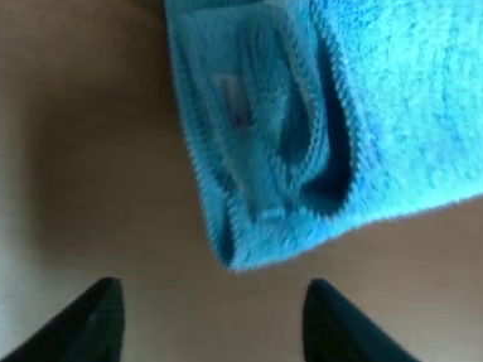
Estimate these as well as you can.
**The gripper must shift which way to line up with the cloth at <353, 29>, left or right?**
Right

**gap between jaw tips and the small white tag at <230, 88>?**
68 mm

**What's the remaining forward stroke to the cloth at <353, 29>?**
65 mm

